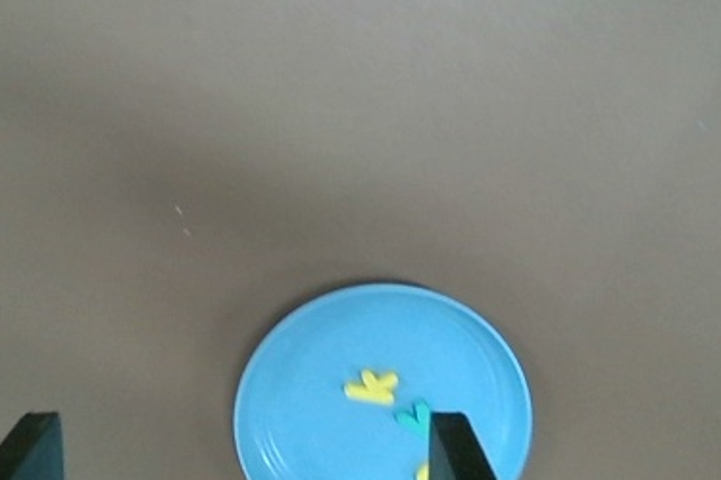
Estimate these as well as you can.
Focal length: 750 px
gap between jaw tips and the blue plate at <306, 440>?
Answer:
375 millimetres
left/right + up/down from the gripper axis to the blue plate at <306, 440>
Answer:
right: 20 millimetres, then down: 164 millimetres
